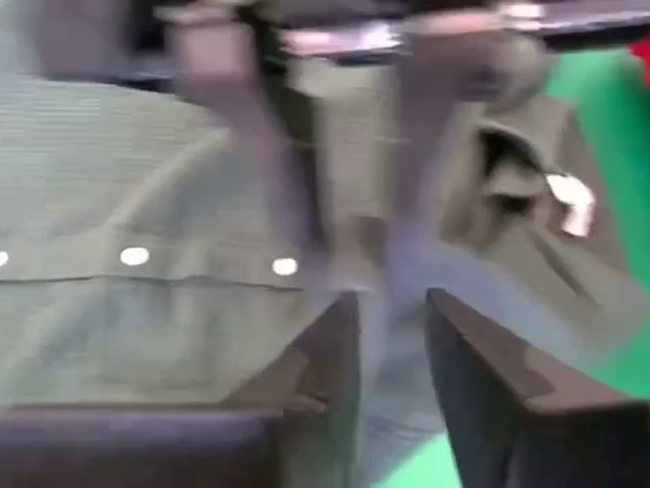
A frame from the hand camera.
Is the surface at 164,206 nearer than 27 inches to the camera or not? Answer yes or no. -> Yes.
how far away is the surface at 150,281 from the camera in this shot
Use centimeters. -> Roughly 29.2 centimeters.
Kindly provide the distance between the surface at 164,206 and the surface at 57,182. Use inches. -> Roughly 3.4 inches.
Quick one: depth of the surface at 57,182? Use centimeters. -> Roughly 32.8 centimeters.
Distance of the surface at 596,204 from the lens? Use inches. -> Roughly 11.5 inches.
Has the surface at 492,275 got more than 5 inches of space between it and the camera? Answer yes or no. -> Yes.
